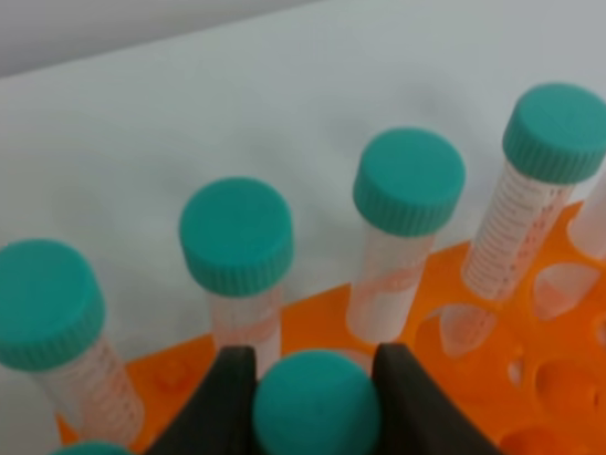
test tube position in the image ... (x=315, y=419)
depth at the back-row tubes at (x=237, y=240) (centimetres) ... 11
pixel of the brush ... Not in view
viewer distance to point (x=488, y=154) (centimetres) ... 28
